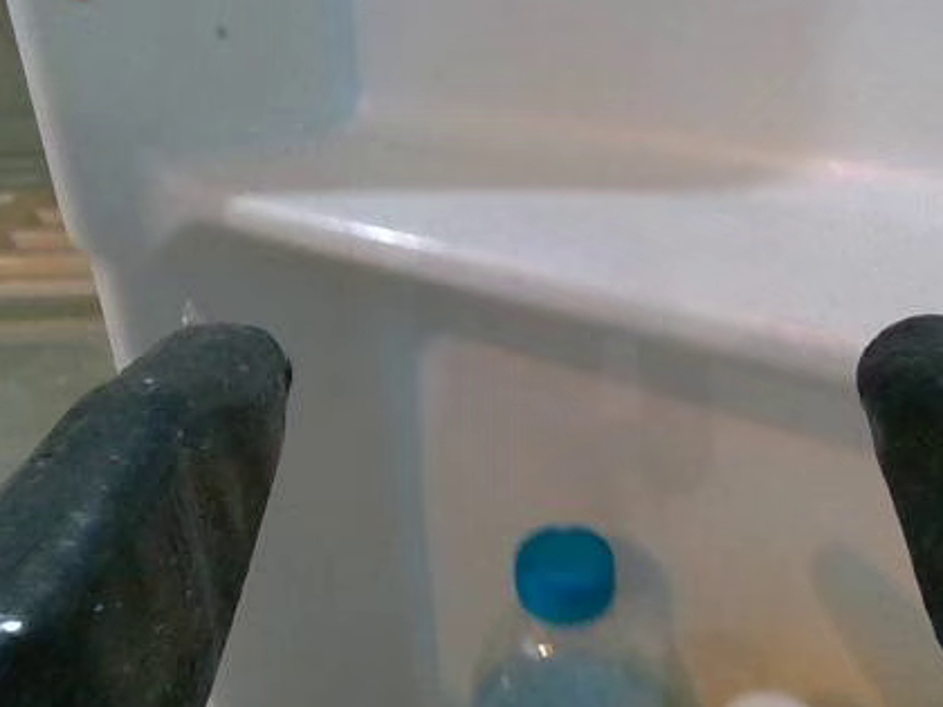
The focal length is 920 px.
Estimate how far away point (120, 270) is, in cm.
23.3
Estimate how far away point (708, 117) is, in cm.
20.4
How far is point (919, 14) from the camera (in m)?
0.17
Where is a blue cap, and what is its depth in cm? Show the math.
Position in the image: (566, 562)
Edge pixels: (515, 575), (614, 575)
Size in pixels = 614 − 515 = 99 px
Actual size ≈ 2.8 cm
Distance from the camera = focal length × actual size ÷ size in pixels = 920 × 2.8 ÷ 99 = 26.0 cm
